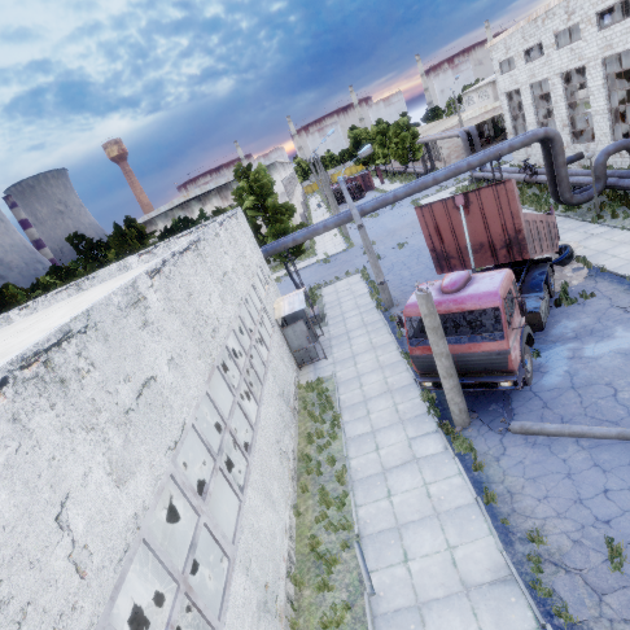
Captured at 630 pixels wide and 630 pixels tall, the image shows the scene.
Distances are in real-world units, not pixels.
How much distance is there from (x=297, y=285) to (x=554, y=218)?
16.6m

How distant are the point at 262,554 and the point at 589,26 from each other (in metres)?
34.9

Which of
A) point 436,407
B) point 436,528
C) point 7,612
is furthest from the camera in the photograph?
point 436,407

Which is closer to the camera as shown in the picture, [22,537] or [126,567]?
[22,537]

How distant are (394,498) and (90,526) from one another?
27.0ft

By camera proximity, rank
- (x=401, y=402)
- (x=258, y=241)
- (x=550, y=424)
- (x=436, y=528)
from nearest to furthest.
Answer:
1. (x=436, y=528)
2. (x=550, y=424)
3. (x=401, y=402)
4. (x=258, y=241)

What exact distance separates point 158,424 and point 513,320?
9.63m

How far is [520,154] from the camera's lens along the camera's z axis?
136 feet

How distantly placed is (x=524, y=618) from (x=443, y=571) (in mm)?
1699

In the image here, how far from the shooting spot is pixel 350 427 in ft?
47.6

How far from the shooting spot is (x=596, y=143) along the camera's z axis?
30.4m

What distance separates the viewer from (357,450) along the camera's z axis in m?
13.3

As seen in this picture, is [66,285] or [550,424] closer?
[550,424]

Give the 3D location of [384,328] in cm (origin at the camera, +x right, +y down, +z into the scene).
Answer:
(347, 72, 2090)

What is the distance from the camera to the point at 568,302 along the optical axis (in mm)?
16140

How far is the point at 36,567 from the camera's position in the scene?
3.94 m

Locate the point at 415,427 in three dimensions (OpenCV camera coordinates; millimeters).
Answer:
(3232, 3631, 13255)

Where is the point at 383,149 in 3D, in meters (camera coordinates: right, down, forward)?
(11.24, -27.28, 70.84)

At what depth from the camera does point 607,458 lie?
31.7 ft

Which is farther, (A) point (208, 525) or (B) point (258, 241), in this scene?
(B) point (258, 241)

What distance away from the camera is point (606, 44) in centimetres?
2659

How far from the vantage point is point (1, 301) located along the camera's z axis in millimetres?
33553

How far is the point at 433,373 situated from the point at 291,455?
5363 mm
